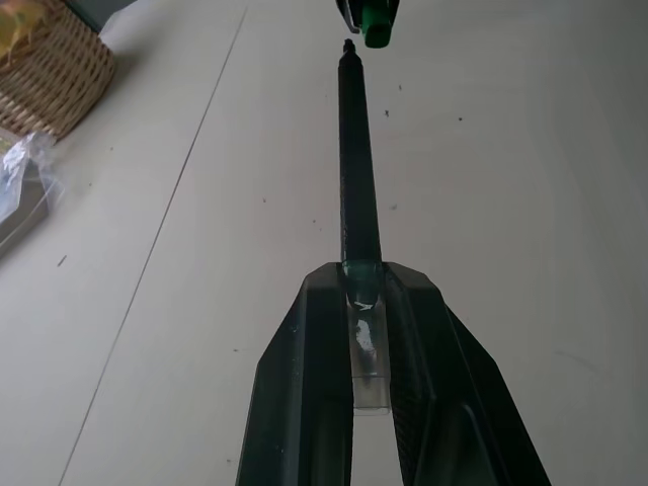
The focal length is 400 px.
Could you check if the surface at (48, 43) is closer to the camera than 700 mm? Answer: Yes.
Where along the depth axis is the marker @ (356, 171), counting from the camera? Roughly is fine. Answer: Roughly 108 mm from the viewpoint.
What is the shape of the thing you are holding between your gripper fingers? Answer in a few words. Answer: Long, thin and tapered
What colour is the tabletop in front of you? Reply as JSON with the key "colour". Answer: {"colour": "white"}
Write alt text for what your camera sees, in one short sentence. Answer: A robot gripper holds a dark pen-like object above a pale table, with a wicker basket in the corner.
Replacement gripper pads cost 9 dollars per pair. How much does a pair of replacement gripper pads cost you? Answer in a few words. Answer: 9 dollars
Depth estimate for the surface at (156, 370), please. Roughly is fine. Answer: Around 220 mm.
